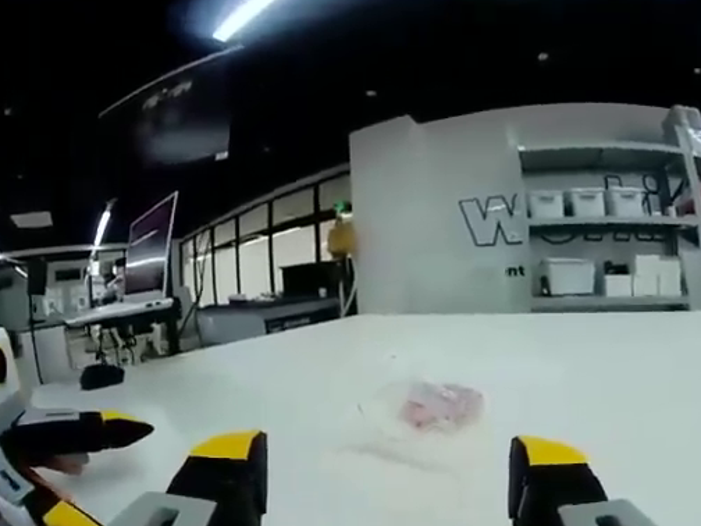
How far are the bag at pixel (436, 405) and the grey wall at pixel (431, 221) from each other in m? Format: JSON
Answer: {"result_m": 2.87}
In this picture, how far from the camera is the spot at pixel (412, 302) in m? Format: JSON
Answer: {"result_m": 3.05}
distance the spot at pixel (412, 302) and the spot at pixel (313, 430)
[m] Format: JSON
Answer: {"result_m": 2.89}
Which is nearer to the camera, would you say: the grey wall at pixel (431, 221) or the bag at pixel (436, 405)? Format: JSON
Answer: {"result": "bag"}
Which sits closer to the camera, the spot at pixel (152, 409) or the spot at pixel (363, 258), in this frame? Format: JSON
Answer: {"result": "spot at pixel (152, 409)"}
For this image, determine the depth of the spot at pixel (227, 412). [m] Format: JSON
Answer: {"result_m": 0.29}
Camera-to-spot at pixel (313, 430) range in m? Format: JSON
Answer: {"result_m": 0.25}
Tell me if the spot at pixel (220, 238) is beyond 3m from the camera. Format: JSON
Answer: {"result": true}
